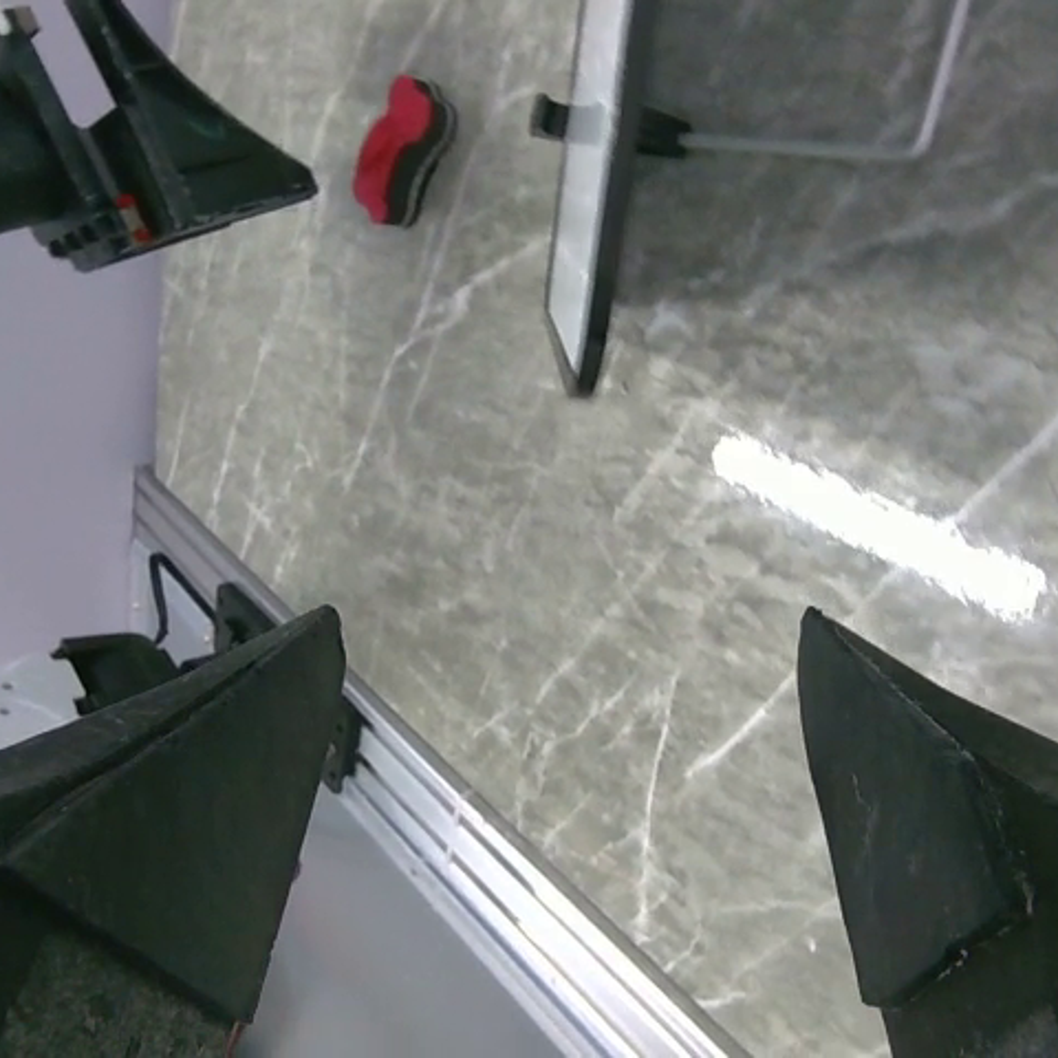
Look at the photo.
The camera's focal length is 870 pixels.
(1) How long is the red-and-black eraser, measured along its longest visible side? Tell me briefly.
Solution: 3.0 inches.
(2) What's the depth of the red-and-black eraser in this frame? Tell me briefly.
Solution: The camera is 17.1 inches from the red-and-black eraser.
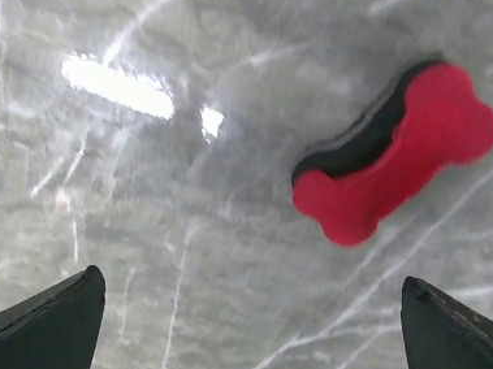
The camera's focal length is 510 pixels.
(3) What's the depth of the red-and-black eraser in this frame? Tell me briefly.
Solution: The camera is 6.7 inches from the red-and-black eraser.
